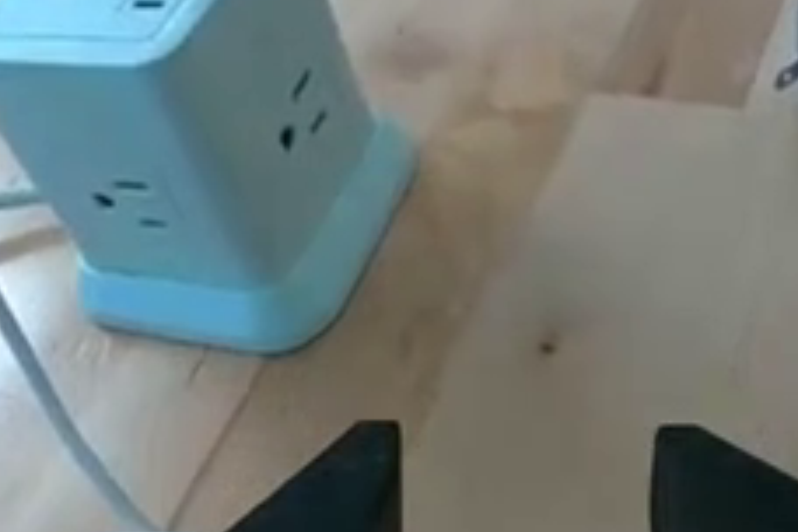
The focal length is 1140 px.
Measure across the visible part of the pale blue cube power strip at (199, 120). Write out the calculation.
Physical size ~ 8.2 cm
Edges: (50, 203), (342, 42)
Size in the image = sqrt((342 - 50)**2 + (203 - 42)**2) = 333 px
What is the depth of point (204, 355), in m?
0.293
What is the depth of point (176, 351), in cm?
29.6
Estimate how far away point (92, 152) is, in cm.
26.1
